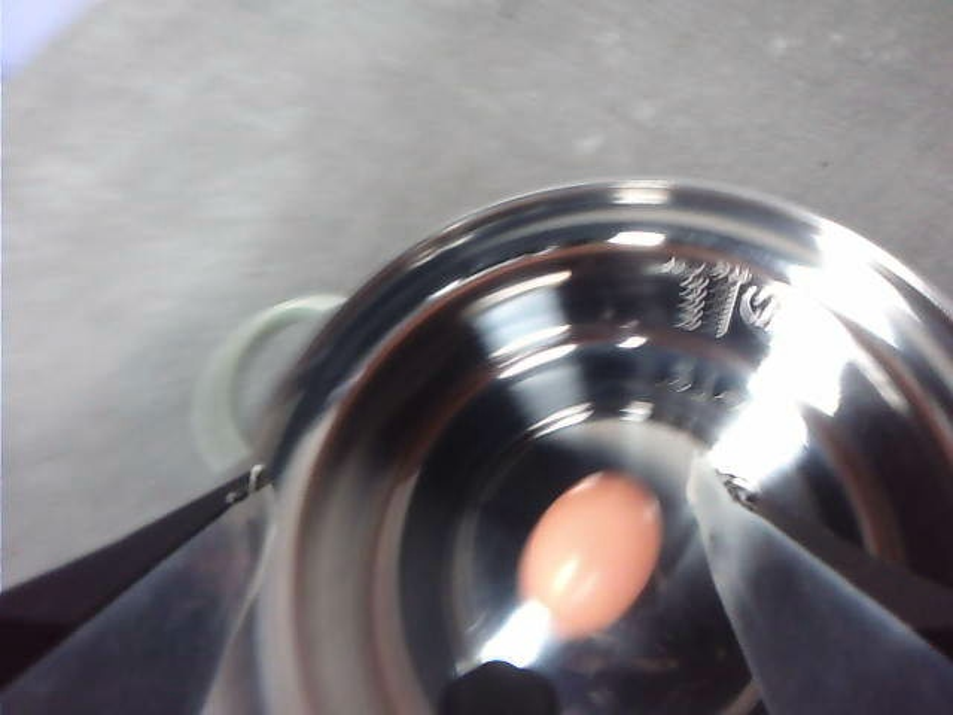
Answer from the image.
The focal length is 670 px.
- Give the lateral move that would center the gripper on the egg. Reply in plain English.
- The sideways correction needed to align the end effector with the egg is 0.036 m to the right.
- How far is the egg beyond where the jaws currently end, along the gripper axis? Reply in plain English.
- The approach-axis offset between the TCP and the egg is 0.076 m.
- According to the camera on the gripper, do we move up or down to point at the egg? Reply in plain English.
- Per the wrist feed, pointing the jaws at the egg needs a move down.
